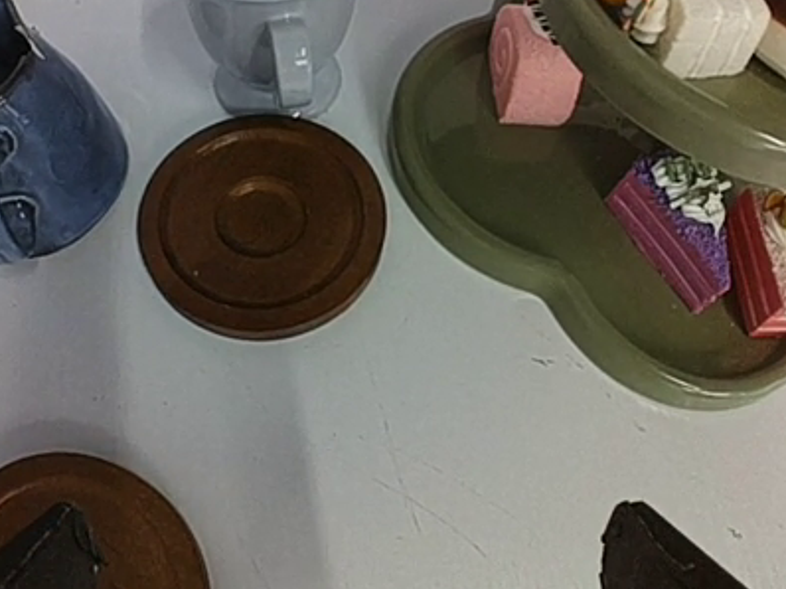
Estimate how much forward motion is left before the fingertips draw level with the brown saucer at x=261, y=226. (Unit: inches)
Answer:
7.8 inches
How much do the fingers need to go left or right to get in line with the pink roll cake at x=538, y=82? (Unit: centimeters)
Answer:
9.0 centimeters right
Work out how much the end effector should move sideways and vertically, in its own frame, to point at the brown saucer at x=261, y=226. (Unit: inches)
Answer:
1.6 inches left; 1.9 inches down
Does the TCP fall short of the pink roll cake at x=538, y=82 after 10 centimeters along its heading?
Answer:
Yes
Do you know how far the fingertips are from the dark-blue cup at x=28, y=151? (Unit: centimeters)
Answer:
21.3 centimeters
